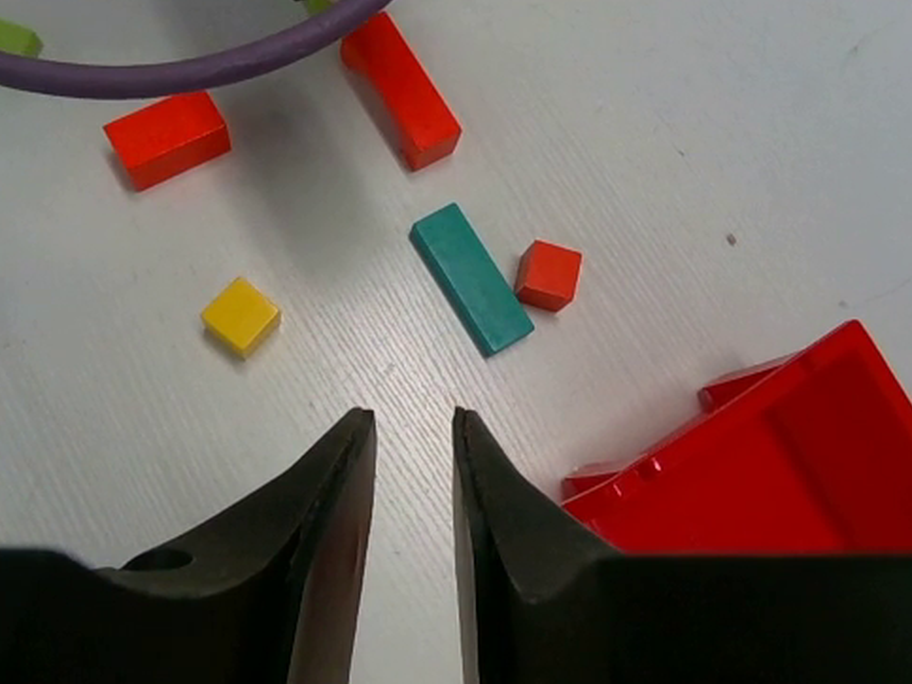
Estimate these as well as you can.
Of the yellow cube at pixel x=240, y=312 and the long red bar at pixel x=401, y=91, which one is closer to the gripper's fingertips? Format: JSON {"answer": "yellow cube"}
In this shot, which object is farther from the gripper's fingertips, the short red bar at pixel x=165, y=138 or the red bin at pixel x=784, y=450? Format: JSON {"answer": "red bin"}
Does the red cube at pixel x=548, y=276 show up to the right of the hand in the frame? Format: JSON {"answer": true}
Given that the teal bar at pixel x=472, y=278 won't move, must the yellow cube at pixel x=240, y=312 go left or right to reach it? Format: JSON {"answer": "right"}
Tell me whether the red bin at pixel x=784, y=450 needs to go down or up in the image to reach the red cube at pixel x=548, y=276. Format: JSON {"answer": "up"}
